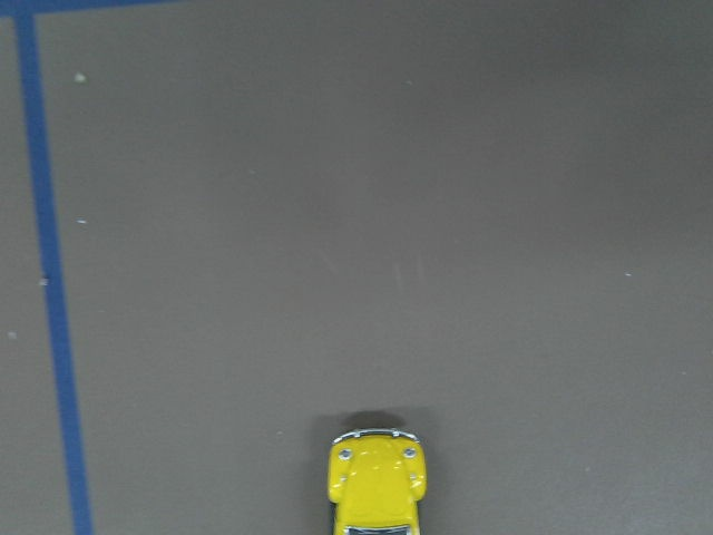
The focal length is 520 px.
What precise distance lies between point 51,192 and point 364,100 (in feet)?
0.53

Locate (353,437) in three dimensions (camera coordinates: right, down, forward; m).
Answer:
(-0.001, 0.085, 0.261)

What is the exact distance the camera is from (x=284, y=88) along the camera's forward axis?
0.843 feet

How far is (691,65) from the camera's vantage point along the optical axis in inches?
10.32

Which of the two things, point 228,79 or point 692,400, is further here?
point 692,400

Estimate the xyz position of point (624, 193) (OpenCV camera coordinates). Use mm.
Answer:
(138, -39, 266)

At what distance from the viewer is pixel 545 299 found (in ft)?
0.88

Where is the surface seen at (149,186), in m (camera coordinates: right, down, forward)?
(-0.103, -0.041, 0.258)

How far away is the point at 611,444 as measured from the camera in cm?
27.7

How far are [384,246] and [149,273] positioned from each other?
12.0cm

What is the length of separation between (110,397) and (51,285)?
64 millimetres

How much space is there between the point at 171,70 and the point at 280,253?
10.4 cm

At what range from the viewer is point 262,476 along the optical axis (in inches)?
10.70

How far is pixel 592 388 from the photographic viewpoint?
0.27 metres

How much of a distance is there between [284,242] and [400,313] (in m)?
0.07

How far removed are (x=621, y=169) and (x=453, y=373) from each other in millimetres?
136

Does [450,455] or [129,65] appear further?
[450,455]

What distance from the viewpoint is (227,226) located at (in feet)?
0.86

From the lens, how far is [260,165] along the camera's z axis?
0.26 metres

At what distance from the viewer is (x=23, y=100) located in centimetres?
25.3

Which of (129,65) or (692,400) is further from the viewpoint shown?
(692,400)
